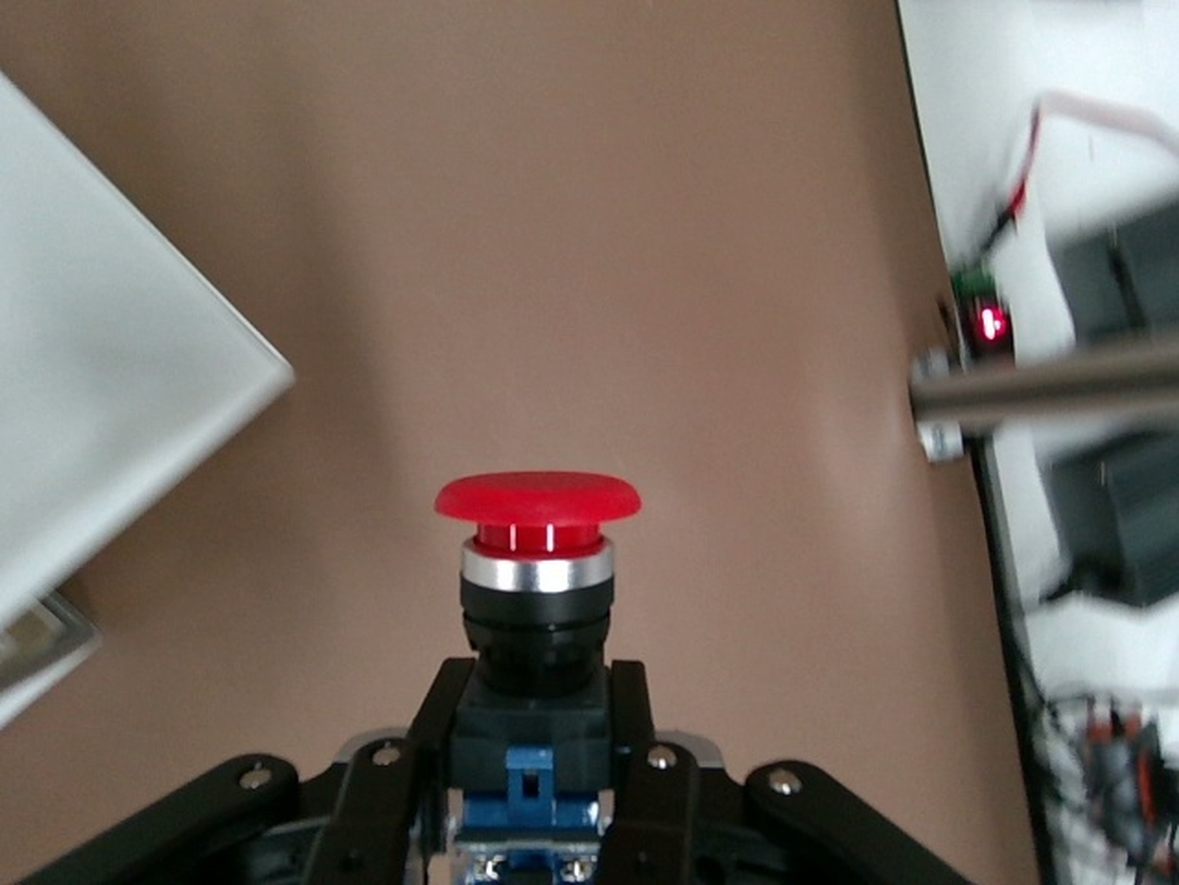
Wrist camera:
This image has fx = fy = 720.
What's the span of the red-capped button along its longest direction? It's 0.034 m long.
Range to the red-capped button? Somewhere near 0.124 m.
